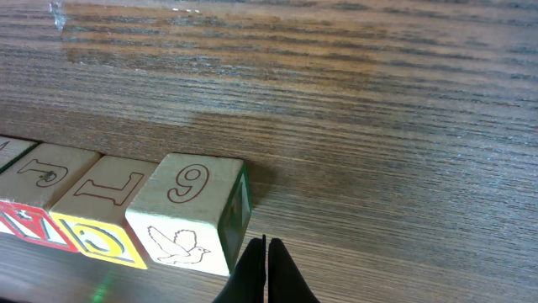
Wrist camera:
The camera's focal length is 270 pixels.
A crop window is centered on the cube at pixel column 39, row 178. To re-center it on the bird block at pixel column 187, row 215, which way should it slide, left or right?
Answer: right
If the picture were gradually cropped from its right side, which of the cube at pixel column 39, row 178 or the bird block at pixel column 187, row 215 would survive longer?
Answer: the cube
